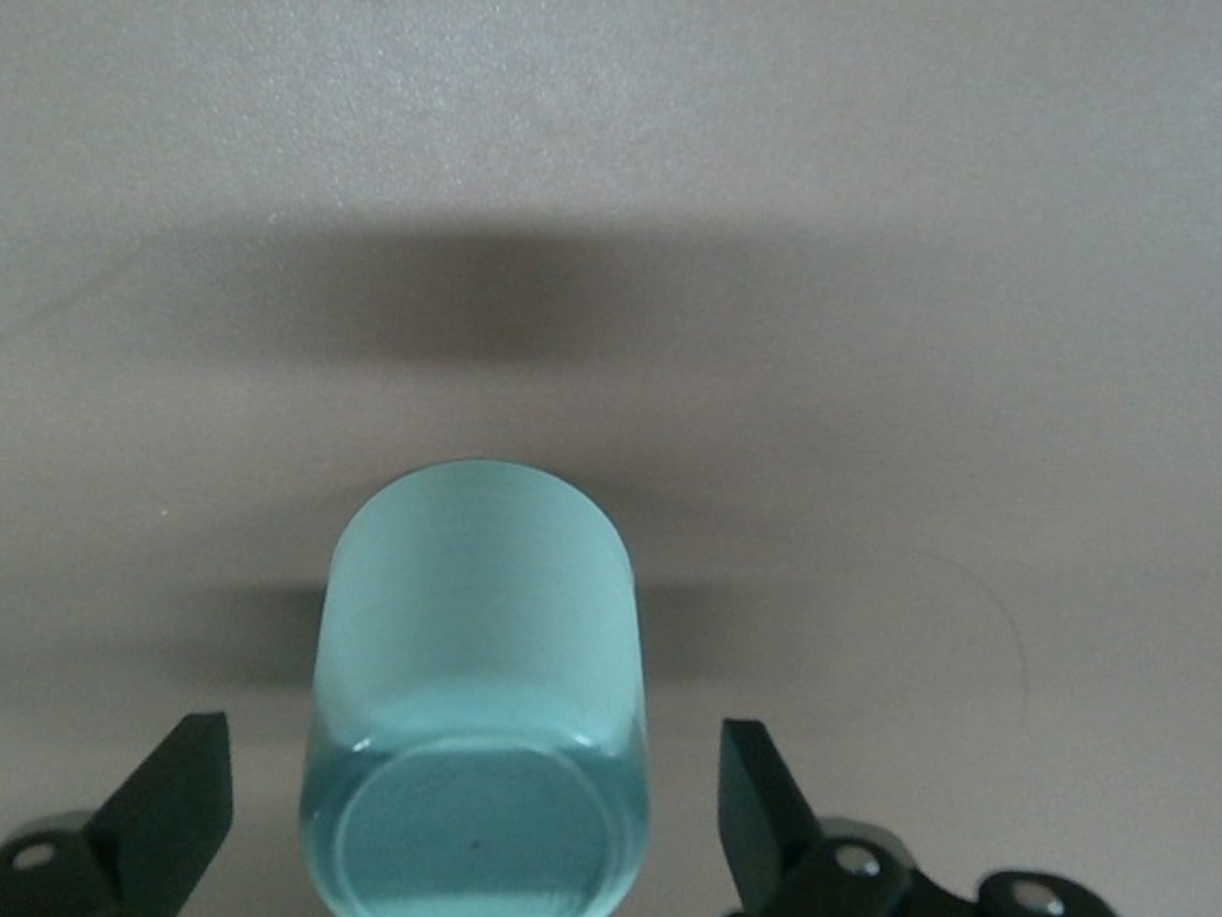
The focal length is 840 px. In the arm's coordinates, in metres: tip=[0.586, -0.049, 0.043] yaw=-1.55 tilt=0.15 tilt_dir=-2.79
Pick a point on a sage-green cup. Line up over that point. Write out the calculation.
Sage-green cup: pixel (474, 711)
Spot straight below the gripper: (484, 739)
Gap right in the image ≈ -0.001 m
Gap up in the image ≈ 0.026 m
Image right, in the arm's axes = (cos(yaw), sin(yaw)) = (cos(-1.55), sin(-1.55)) = (0.021, -1.000)
Image up, in the arm's axes = (-sin(yaw), cos(yaw)) = (1.000, 0.021)
Move = gap right × image right + gap up × image up = -0.001 × (0.021, -1.000) + 0.026 × (1.000, 0.021) = (0.026, 0.002) m
Goal = tip + move = (0.586, -0.049) + (0.026, 0.002) = (0.612, -0.047) m
Length of the move = √(0.026² + 0.002²) = 0.026 m
Lined up before the move (within 0.02 m)? 0.026 ≥ 0.02, so no
